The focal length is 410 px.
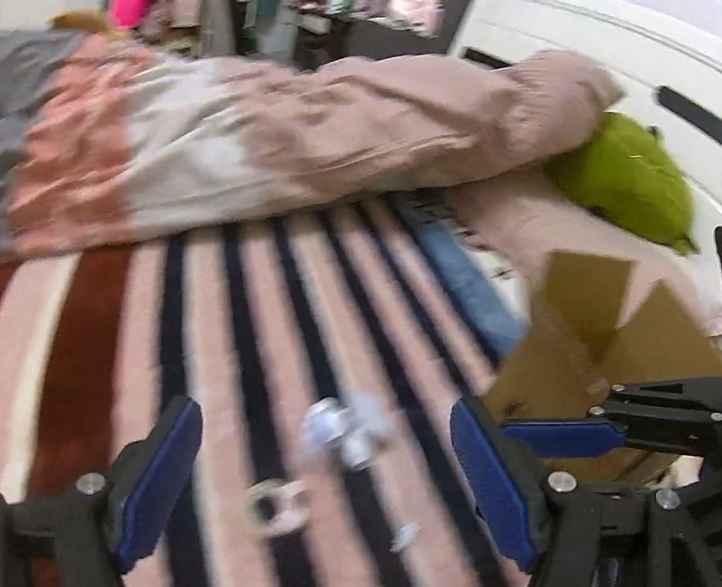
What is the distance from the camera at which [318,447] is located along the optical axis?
0.301 m

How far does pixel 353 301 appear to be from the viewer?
0.452 metres

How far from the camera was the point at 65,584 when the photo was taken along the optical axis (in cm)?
4.0

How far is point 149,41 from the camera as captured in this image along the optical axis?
6.037 ft

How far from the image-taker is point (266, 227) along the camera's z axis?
0.528m

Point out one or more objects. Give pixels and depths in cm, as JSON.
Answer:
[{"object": "striped bed", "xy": [79, 349], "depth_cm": 29.5}]

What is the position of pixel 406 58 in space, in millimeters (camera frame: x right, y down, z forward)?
(84, -392, 593)

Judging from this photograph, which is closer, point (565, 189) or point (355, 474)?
point (355, 474)

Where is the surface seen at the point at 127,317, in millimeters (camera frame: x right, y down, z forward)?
(-224, 24, 341)

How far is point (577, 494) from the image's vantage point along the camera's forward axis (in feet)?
0.229

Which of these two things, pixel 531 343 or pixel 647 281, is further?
pixel 647 281

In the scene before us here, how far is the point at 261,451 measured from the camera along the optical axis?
0.286m

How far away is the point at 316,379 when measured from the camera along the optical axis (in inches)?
13.97

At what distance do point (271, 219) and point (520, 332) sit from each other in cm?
36.6

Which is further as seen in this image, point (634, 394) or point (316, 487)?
point (316, 487)

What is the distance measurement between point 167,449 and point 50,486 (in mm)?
226

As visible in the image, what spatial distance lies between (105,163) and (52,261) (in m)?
0.133

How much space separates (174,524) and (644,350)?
1.411 feet
